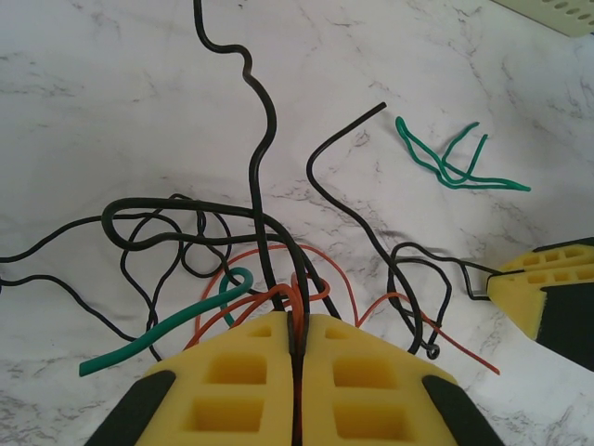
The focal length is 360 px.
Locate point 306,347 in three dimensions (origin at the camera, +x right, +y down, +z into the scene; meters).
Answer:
(0.002, 0.025, 0.073)

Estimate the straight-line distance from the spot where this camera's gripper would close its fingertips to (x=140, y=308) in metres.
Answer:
0.097

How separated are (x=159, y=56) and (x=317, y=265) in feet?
0.434

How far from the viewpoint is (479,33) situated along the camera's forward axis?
26.7 centimetres

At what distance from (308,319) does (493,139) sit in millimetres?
243

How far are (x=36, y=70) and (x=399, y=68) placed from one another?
7.80 inches

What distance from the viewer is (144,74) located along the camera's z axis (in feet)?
0.558

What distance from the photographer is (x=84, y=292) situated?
15.3 cm

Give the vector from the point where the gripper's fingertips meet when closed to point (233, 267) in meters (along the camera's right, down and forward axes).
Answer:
(-0.032, -0.008, 0.085)

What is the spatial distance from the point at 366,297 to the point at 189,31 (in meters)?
0.171

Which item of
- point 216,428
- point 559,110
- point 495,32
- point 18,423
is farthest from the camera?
point 559,110

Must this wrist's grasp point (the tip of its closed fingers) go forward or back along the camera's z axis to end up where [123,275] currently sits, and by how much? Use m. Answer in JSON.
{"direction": "forward", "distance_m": 0.065}

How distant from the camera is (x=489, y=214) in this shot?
256mm

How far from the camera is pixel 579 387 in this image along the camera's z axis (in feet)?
0.925

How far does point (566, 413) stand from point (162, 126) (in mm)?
346

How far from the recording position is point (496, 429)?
0.243 meters

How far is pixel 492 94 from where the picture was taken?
267mm

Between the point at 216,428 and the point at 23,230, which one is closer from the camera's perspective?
the point at 216,428

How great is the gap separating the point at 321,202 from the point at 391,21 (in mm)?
132

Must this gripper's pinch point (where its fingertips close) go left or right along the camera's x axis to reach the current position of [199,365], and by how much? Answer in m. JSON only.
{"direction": "left", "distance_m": 0.019}

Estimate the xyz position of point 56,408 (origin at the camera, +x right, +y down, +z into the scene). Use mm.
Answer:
(-98, 76, 146)

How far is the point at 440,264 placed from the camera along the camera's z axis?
0.770 ft

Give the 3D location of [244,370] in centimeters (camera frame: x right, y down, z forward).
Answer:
(-1.0, 3.0, 7.2)

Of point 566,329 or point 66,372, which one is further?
point 566,329

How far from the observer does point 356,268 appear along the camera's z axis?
20.8cm

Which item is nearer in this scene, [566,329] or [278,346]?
[278,346]

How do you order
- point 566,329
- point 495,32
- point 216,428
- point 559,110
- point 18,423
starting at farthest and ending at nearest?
point 559,110
point 495,32
point 566,329
point 18,423
point 216,428
